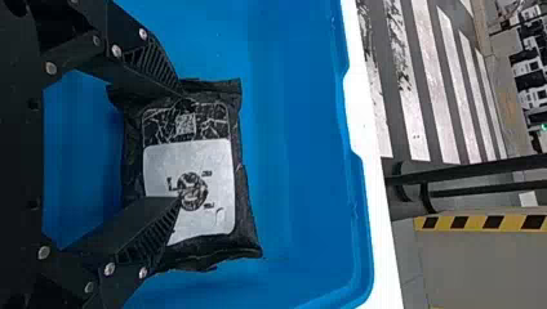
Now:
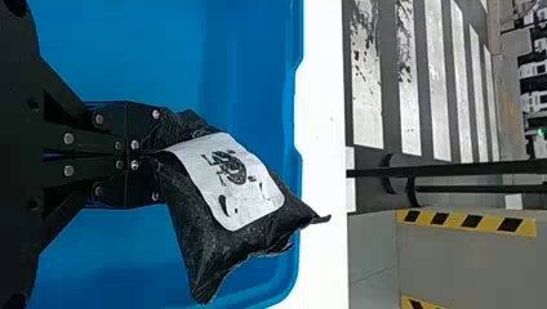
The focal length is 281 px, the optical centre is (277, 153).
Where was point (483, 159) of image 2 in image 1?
[491, 158]
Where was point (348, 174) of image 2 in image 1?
hidden
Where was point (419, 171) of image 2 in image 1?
[436, 175]
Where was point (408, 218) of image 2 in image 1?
[426, 225]
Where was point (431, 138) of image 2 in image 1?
[438, 143]
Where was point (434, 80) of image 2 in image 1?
[432, 86]
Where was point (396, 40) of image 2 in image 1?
[392, 51]
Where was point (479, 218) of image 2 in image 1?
[500, 218]
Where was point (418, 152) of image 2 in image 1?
[427, 158]
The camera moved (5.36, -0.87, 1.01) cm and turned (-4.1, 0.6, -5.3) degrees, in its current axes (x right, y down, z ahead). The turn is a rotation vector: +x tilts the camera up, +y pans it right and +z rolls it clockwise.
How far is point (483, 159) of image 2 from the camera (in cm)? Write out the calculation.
Match in image 1: (491, 158)
Lens distortion: small
With the camera's turn undone = (491, 158) rotated by (4.1, -0.6, 5.3) degrees = (486, 157)
Disparity in x = 486 - 483 = 3 px, too small to triangulate
Estimated depth: about 427.5 cm
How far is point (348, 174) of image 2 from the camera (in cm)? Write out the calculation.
Match in image 1: hidden, so can't triangulate
Estimated depth: about 161.9 cm
